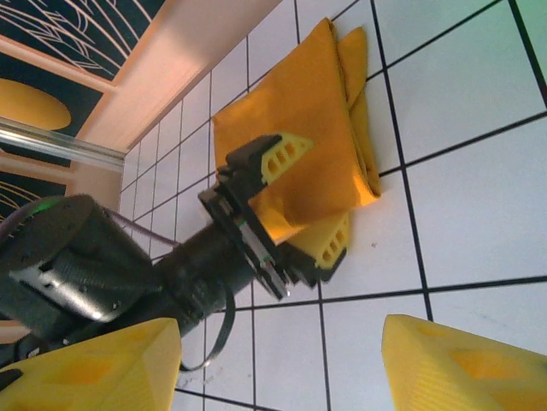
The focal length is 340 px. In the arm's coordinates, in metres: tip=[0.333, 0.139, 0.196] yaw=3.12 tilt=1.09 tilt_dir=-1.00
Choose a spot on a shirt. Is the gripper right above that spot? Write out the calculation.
Shirt: pixel (299, 111)
Where the gripper would land: (497, 332)
Offset right in the image ≈ -0.127 m
Offset up in the image ≈ 0.222 m
Image right, in the arm's axes = (cos(yaw), sin(yaw)) = (cos(3.12), sin(3.12)) = (-1.000, 0.022)
Image up, in the arm's axes = (-sin(yaw), cos(yaw)) = (-0.022, -1.000)
Move = offset right × image right + offset up × image up = -0.127 × (-1.000, 0.022) + 0.222 × (-0.022, -1.000) = (0.122, -0.225) m
Target = tip + move = (0.333, 0.139) + (0.122, -0.225) = (0.455, -0.086) m
Length of the move = √(0.122² + (-0.225)²) = 0.256 m
Lined up (within 0.02 m)? 0.256 ≥ 0.02, so no
